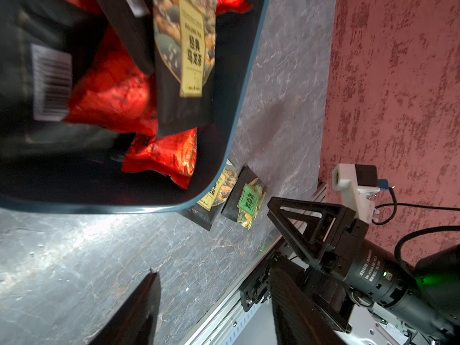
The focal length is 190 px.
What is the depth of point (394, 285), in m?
0.20
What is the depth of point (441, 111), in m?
0.38
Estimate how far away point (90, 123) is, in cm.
10.9
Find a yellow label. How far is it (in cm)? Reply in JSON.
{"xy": [192, 17], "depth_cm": 11.9}
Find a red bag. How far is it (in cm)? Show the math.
Pixel: (167, 155)
Endpoints: (132, 142), (195, 160)
Span in the image = sqrt((195 - 132)**2 + (160 - 142)**2) = 66 px
Actual span ~ 5.0 cm
Distance from the camera = focal length * actual span / span in the image = 190 * 5.0 / 66 = 14.4 cm
